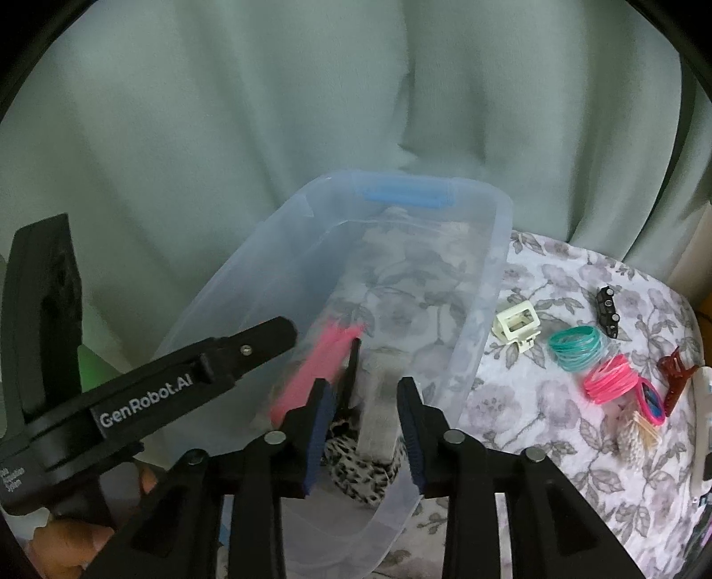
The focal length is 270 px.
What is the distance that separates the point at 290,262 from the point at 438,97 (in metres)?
0.283

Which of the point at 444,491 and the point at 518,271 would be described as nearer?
the point at 444,491

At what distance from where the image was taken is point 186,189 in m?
0.218

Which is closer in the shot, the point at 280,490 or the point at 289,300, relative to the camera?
the point at 280,490

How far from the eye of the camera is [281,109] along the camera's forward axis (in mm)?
276

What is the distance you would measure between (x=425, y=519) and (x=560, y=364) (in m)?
0.218

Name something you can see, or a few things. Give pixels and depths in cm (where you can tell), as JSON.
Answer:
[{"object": "floral tablecloth", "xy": [512, 446], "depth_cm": 21.3}, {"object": "leopard-print scrunchie", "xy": [356, 472], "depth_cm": 17.8}, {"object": "black clip", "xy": [608, 312]}, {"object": "pale grey strip", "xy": [378, 401]}]

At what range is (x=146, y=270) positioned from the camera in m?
0.212

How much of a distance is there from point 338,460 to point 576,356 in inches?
9.60

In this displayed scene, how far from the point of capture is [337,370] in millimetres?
215

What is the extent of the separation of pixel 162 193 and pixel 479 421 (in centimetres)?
39.1

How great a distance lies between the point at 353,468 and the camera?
0.592 feet

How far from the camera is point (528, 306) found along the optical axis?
27.1cm

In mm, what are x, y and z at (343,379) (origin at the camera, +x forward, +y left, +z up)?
(214, 13, -53)

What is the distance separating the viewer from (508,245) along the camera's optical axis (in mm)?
160

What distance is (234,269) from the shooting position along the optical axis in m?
0.220

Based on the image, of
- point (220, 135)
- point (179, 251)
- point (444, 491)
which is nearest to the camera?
point (444, 491)

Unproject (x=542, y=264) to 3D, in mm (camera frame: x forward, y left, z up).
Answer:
(335, -270, 73)
